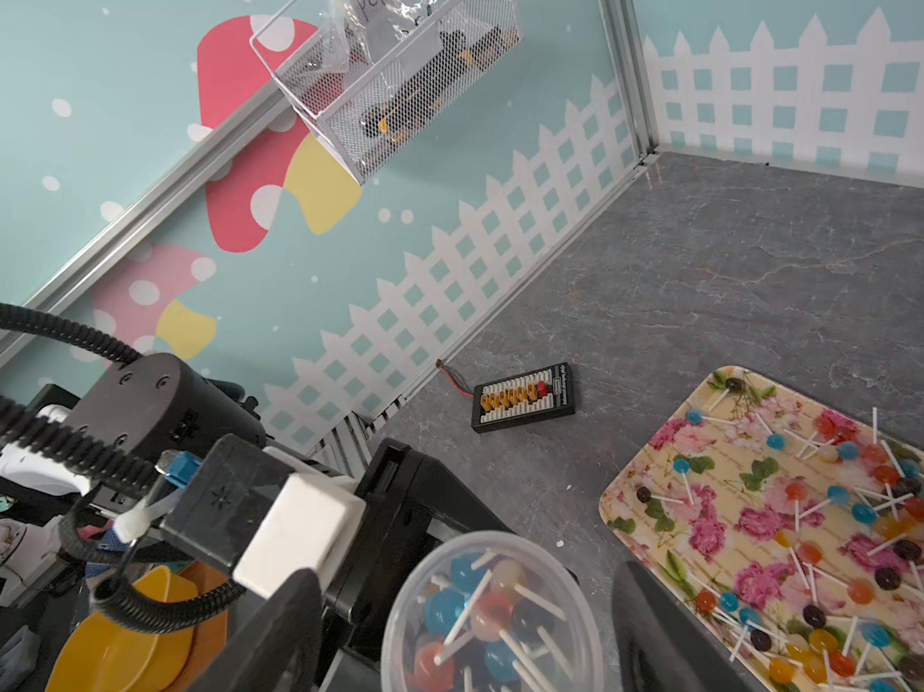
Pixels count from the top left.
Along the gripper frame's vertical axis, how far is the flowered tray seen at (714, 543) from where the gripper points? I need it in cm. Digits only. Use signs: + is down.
22.1

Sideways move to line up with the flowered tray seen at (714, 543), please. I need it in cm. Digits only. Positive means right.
22.9

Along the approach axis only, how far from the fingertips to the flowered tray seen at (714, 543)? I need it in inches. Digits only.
8.4

